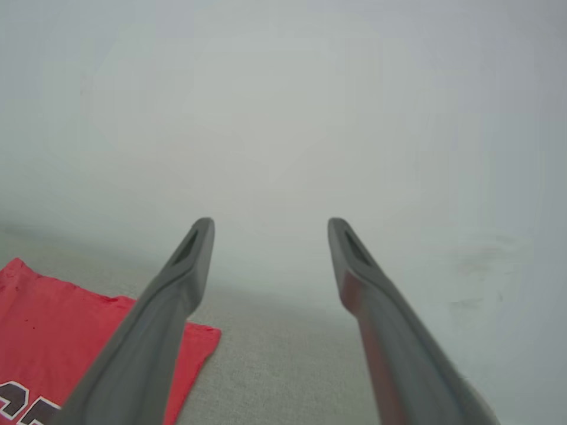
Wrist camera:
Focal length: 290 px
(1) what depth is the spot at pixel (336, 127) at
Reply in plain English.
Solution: The spot at pixel (336, 127) lies at roughly 43.9 cm from the camera.
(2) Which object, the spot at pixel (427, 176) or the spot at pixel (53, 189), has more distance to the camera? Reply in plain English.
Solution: Of the spot at pixel (427, 176) and the spot at pixel (53, 189), the one sitting further away is the spot at pixel (53, 189).
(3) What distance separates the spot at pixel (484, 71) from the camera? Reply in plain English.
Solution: The distance from the camera to the spot at pixel (484, 71) comes out to 37.7 cm.
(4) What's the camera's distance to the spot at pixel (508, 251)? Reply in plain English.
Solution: The distance from the camera to the spot at pixel (508, 251) is 47.0 cm.
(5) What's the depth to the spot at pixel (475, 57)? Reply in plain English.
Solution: The spot at pixel (475, 57) sits 37.2 cm from the camera.
